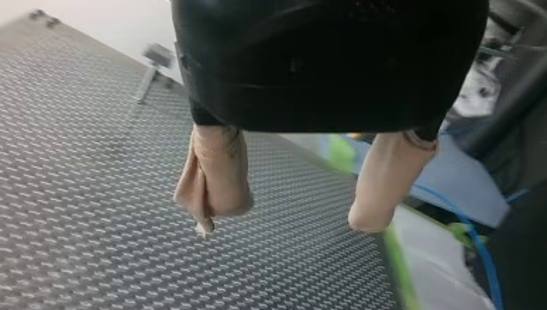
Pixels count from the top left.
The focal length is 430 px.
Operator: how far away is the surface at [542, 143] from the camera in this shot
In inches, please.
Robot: 51.4 inches
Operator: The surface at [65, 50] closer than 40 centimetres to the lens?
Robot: No
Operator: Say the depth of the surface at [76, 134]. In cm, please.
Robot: 61.8 centimetres
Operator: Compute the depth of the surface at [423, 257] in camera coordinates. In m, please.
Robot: 0.917 metres
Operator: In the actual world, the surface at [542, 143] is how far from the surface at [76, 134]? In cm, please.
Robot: 129.8 centimetres
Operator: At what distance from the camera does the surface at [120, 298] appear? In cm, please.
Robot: 44.6 centimetres
